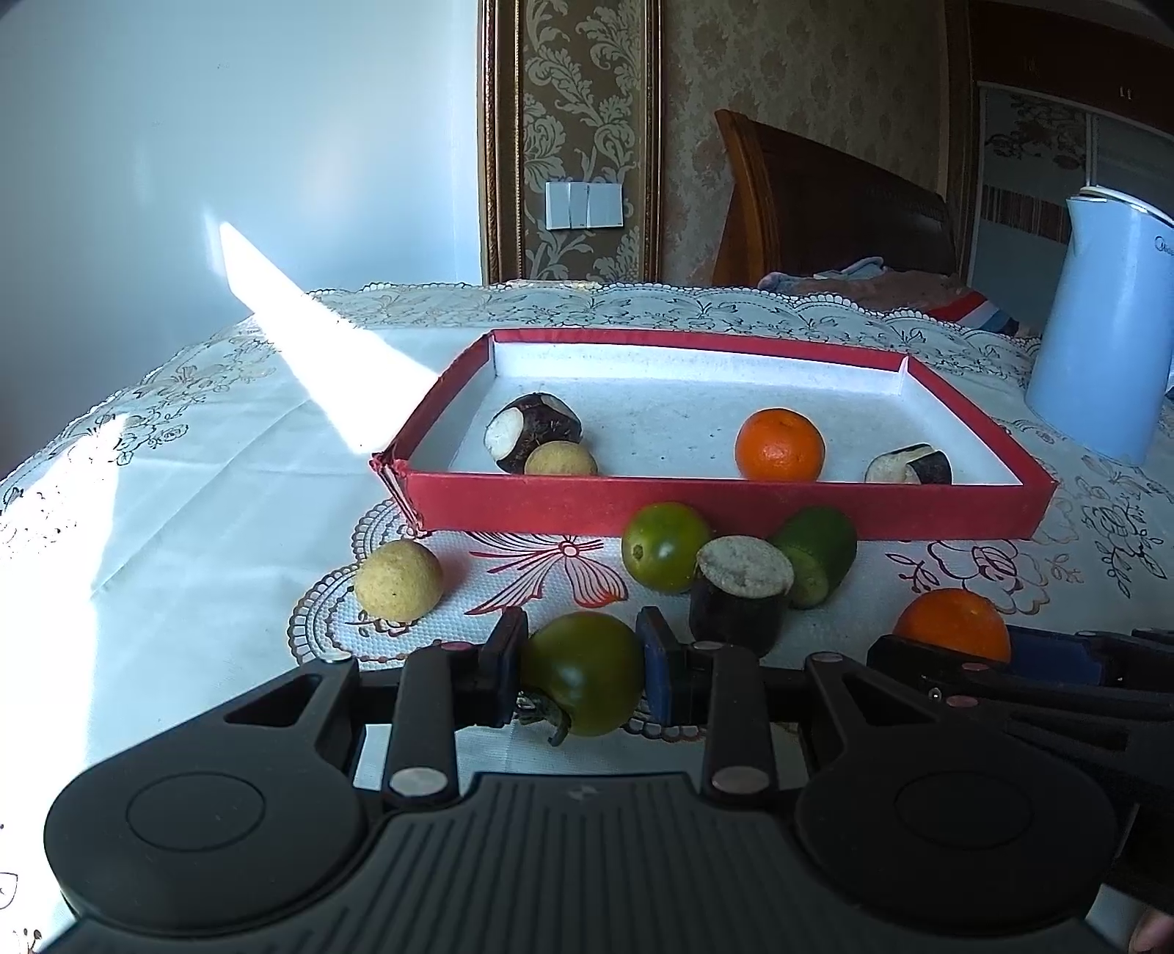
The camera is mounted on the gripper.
> Of the dark green tomato at 583,672 and the wooden chair at 828,213, which one is farther from the camera?
I'd go with the wooden chair.
> Work out how far the red tray at 718,503 is from the camera's viewpoint. A rough figure will do.
8 inches or so.
> How far away does the dark round fruit at 533,431 sit from the point where this was shot? A rough figure will do.
The depth is 9 inches.
